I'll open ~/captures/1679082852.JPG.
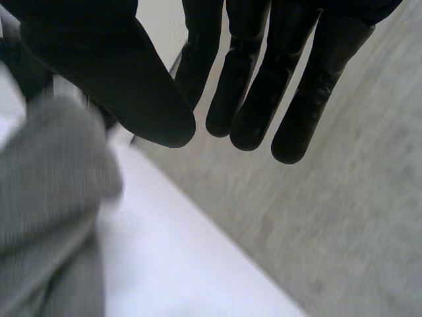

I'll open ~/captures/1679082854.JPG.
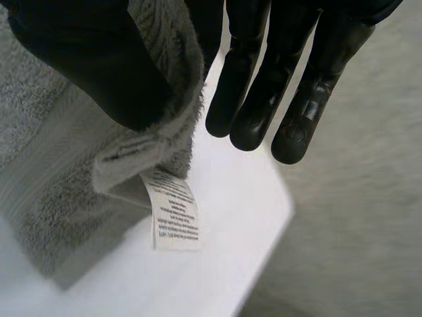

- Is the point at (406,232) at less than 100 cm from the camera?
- yes
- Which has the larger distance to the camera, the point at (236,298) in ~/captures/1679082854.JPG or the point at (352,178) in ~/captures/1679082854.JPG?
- the point at (352,178) in ~/captures/1679082854.JPG
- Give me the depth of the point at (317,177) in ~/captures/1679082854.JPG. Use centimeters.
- approximately 70.3 cm
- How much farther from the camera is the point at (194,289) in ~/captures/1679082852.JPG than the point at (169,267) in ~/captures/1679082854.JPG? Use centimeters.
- 8.6 cm
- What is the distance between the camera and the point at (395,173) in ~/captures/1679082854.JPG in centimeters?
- approximately 60.5 cm
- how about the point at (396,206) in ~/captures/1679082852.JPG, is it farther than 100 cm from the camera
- no
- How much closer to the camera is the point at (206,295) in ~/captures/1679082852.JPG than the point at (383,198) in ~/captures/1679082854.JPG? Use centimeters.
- 14.9 cm
